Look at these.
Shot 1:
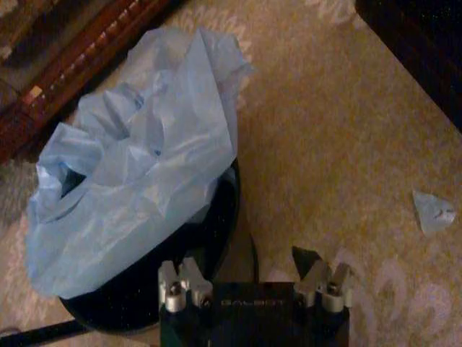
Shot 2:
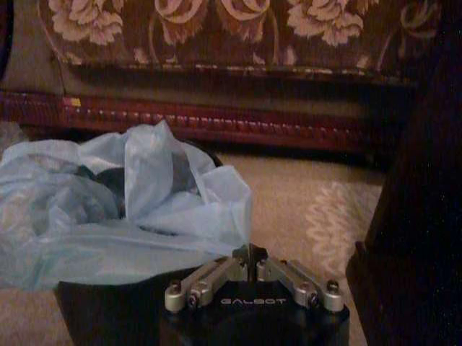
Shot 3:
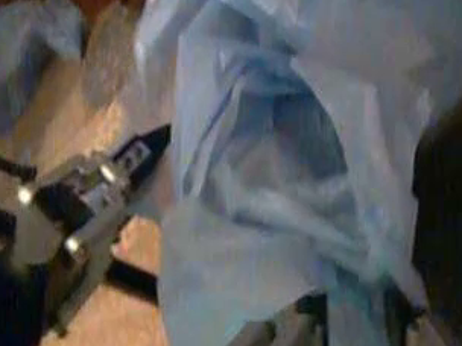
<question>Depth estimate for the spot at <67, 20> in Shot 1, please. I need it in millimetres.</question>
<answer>618</answer>
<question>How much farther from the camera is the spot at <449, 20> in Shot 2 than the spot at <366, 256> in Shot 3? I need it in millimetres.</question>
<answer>116</answer>
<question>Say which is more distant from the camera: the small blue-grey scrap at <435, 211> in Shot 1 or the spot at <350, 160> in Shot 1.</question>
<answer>spot at <350, 160> in Shot 1</answer>
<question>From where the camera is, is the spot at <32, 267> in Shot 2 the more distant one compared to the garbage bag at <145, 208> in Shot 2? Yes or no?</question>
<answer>no</answer>
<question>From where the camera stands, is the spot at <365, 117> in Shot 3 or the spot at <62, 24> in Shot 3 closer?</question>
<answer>spot at <365, 117> in Shot 3</answer>
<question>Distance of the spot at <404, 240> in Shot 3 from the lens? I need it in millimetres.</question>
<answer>185</answer>
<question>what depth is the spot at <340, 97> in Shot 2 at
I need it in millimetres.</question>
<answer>727</answer>
